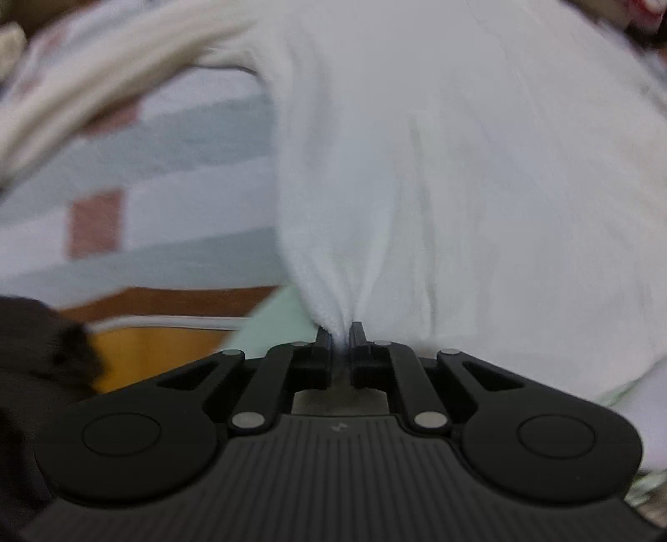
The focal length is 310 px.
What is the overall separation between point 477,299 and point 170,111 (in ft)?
0.892

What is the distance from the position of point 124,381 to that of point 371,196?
0.685ft

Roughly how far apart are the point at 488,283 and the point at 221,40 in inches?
12.09

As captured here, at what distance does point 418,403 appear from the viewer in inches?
2.76

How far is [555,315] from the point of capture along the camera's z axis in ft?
0.547

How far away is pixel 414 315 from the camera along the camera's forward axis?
168 mm

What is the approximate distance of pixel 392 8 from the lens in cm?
23.3

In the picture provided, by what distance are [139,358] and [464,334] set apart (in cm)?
20.6

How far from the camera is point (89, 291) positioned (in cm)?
17.8

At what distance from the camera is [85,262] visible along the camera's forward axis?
0.598 feet

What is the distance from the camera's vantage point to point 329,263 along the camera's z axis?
17.1cm

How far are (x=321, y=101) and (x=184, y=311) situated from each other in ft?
0.551

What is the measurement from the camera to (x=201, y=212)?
19.6 centimetres

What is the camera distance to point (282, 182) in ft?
0.637

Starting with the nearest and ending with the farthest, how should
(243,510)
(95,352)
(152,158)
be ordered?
(243,510), (95,352), (152,158)

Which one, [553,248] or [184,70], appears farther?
[184,70]

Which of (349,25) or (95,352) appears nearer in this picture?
(95,352)

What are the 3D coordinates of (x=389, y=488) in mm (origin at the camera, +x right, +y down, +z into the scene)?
(9, 41, 44)

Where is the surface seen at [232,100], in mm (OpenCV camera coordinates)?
(-84, -127, 217)

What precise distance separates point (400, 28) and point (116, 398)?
325mm

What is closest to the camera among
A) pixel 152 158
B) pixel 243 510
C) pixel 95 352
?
pixel 243 510

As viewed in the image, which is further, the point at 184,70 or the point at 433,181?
the point at 184,70

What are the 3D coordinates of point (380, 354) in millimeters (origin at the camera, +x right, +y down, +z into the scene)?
(15, 34, 107)
